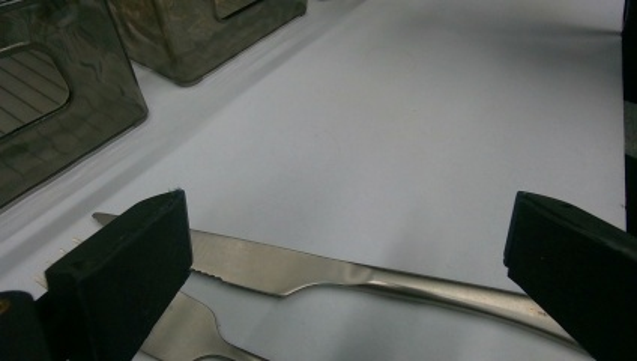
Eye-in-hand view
| farther from viewpoint the point at <350, 127> vs the fork at <181, 331> | The point at <350, 127>. |
| line length the knife at <338, 274> to the fork at <181, 331> | 2.6 inches. |
| front-most of the knife at <338, 274>, the point at <292, 172> | The knife at <338, 274>. |
| depth at the point at <370, 121> | 8.3 inches. |
| closer to viewer the point at <498, 35> vs the point at <454, 291> | The point at <454, 291>. |
| the point at <27, 21> distance from lens | 5.0 inches. |
| depth at the point at <571, 104> | 9.5 inches. |
